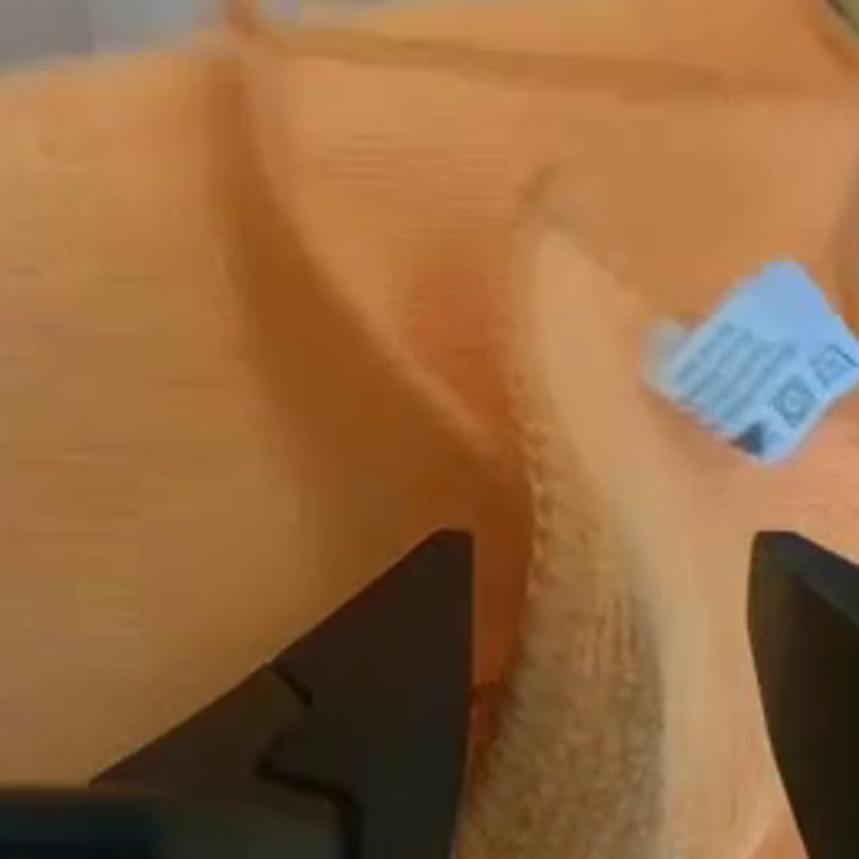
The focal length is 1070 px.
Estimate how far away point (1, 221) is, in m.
0.11
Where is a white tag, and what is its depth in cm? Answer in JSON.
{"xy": [752, 355], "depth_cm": 12.8}
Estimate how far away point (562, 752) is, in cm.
10.7
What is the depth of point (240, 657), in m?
0.12
